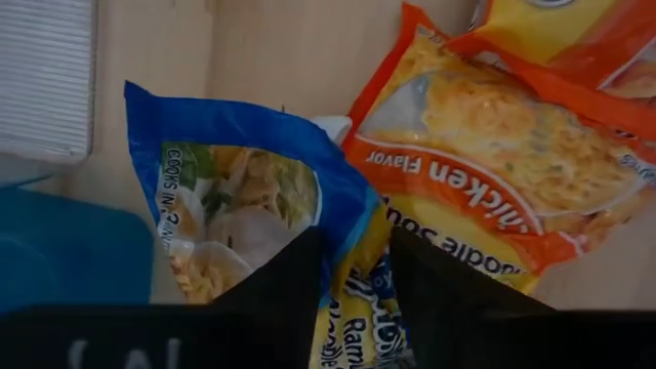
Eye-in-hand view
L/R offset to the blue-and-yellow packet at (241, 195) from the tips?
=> Close to 37 millimetres to the left.
